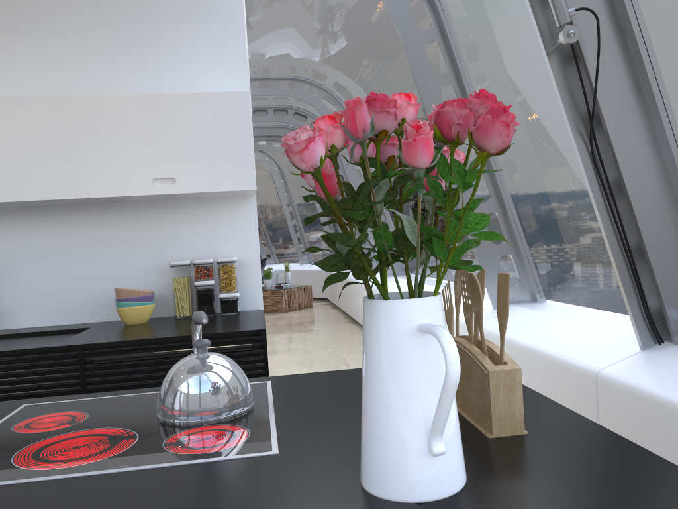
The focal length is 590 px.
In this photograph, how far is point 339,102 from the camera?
723 centimetres

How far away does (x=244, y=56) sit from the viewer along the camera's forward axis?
339cm

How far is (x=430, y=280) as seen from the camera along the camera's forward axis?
637 cm

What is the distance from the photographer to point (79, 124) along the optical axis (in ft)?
9.65

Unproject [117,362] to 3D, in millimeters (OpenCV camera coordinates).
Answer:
(-958, 465, 2540)

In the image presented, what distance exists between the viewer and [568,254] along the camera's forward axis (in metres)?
3.35

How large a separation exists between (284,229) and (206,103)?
411 inches

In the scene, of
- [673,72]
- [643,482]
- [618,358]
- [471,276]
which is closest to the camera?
[643,482]

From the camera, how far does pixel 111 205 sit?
330 cm

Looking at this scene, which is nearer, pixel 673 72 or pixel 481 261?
pixel 673 72

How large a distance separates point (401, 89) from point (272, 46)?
1674 millimetres

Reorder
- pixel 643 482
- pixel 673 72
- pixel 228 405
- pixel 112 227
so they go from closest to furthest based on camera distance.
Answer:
pixel 643 482
pixel 228 405
pixel 673 72
pixel 112 227

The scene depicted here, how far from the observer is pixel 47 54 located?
3237mm

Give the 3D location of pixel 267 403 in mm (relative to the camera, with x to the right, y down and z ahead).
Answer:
(-168, 351, 1382)

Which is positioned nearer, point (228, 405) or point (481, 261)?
point (228, 405)

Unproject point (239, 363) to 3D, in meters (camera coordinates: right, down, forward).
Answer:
(-0.44, 0.49, 2.62)

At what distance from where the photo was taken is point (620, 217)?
7.71 ft

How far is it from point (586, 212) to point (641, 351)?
0.86 metres

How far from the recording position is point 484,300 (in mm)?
4256

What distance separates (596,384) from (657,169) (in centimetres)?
88

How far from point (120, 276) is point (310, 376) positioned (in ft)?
6.69

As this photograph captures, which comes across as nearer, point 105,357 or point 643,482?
point 643,482

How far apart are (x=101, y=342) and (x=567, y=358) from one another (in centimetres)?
205
